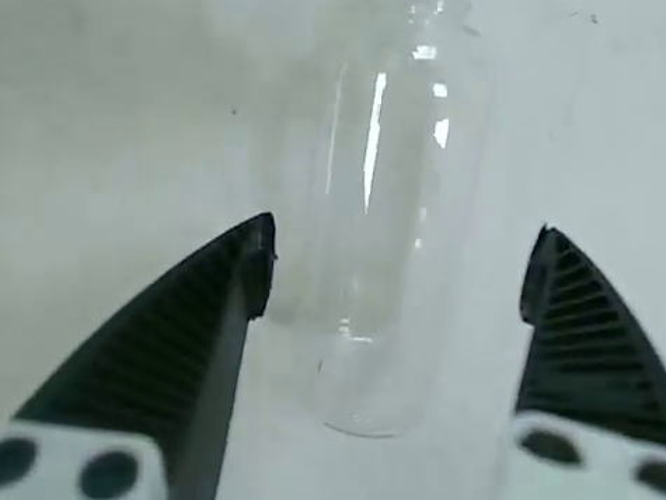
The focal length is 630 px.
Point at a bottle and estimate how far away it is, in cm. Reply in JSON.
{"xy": [400, 149], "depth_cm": 17.1}
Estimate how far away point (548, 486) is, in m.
0.070
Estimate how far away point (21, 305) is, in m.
0.180
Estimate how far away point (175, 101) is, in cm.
16.5
